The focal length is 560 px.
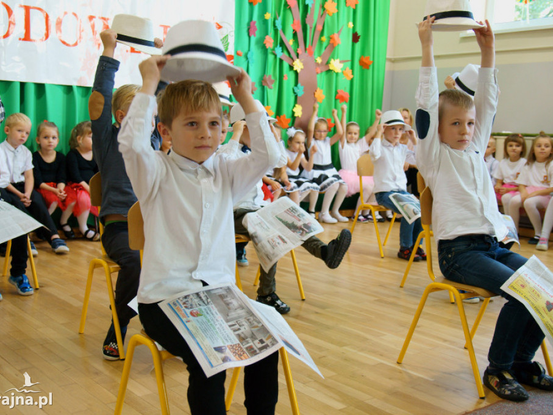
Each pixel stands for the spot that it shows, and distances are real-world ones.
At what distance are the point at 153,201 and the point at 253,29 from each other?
14.6 ft

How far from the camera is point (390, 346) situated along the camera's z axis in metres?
2.39

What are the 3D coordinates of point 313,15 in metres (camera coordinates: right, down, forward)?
(0.40, -2.07, 6.08)

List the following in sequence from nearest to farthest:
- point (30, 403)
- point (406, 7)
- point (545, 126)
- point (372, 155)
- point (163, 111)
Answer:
point (163, 111) < point (30, 403) < point (372, 155) < point (545, 126) < point (406, 7)

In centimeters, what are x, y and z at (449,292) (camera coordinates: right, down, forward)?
(100, 49, 326)

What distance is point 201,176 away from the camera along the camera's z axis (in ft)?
4.85

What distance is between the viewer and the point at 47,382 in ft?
6.34

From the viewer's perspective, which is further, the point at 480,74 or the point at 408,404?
the point at 480,74

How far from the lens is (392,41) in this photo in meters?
7.14

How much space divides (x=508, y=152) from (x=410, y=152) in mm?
940

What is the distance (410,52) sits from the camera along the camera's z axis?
6960 millimetres

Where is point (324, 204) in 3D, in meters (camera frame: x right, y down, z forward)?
(0.49, -0.03, 5.86)

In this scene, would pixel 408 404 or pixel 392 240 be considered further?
pixel 392 240

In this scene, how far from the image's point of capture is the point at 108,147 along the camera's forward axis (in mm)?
2215

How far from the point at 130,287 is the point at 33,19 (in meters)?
2.93

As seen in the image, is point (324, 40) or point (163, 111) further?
point (324, 40)

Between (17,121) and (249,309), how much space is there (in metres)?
3.24

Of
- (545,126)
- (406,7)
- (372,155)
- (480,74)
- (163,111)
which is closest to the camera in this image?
(163,111)

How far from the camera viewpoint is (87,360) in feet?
7.07

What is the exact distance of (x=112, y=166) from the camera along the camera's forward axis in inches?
87.5

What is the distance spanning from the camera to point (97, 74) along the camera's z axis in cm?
204

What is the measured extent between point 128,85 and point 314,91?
4.09 meters

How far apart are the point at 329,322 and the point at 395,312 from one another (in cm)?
41
